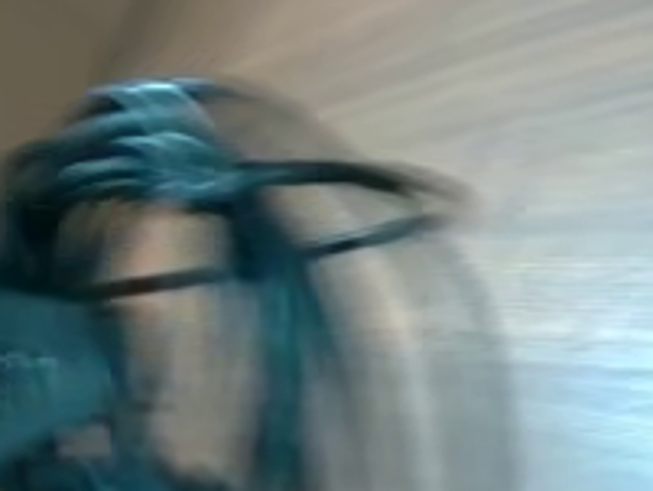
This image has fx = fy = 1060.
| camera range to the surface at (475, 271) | 42.4 centimetres |
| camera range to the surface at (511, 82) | 46.4 centimetres |
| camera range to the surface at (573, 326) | 36.3 centimetres |
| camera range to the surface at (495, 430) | 37.2 centimetres |
